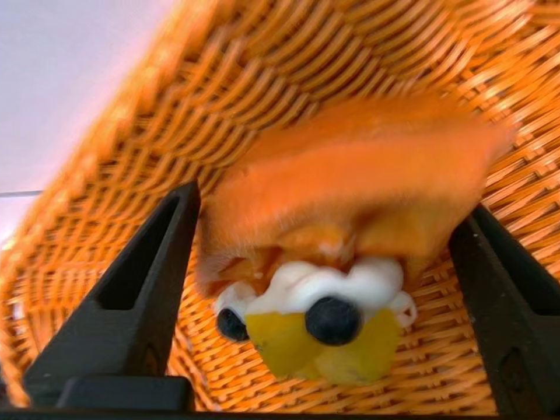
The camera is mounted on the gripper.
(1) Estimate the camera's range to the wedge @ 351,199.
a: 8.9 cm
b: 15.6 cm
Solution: a: 8.9 cm
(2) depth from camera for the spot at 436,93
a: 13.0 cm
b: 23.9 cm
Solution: a: 13.0 cm
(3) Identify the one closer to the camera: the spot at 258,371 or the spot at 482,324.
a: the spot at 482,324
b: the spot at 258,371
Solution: a: the spot at 482,324
